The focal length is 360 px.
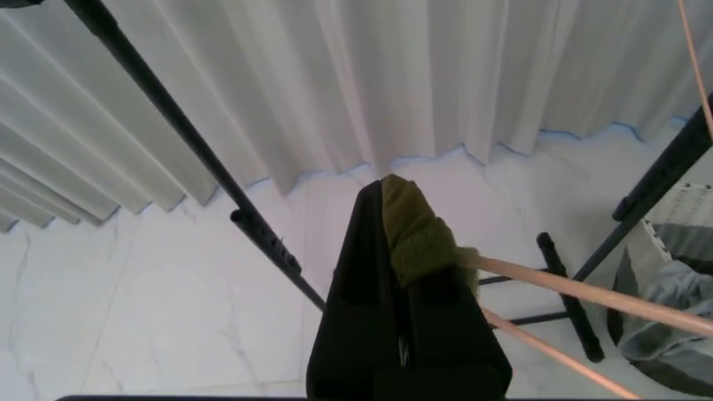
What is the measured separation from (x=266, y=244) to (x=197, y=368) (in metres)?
0.82

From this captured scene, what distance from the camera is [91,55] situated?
3.479ft

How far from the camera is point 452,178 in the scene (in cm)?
144.8

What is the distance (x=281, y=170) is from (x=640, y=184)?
1.18m

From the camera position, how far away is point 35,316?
1.47 meters

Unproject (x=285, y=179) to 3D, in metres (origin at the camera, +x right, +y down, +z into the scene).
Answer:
(-0.295, -0.101, 1.533)

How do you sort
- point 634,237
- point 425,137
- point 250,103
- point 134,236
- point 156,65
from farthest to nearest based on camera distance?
point 134,236, point 425,137, point 250,103, point 156,65, point 634,237

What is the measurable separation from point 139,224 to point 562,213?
1.76m

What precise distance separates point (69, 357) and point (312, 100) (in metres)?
1.32

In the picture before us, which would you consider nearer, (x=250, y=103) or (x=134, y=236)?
(x=250, y=103)

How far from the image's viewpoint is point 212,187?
162.2cm

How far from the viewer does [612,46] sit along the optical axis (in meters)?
1.09

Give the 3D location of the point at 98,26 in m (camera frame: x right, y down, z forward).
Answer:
(-0.243, -0.169, 0.336)

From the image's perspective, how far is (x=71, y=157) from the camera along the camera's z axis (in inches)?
53.57

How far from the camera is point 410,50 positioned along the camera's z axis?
3.591 feet

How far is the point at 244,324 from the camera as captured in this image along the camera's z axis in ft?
4.22

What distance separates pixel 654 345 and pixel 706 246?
1.345ft

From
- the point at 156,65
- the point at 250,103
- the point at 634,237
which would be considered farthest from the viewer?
the point at 250,103

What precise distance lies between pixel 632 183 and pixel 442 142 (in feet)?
2.25

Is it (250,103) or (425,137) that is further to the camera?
(425,137)

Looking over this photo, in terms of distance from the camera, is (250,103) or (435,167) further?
(435,167)

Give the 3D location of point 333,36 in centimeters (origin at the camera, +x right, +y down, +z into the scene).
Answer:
(-6.2, -48.0, 102.7)

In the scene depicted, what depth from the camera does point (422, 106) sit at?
4.156 ft
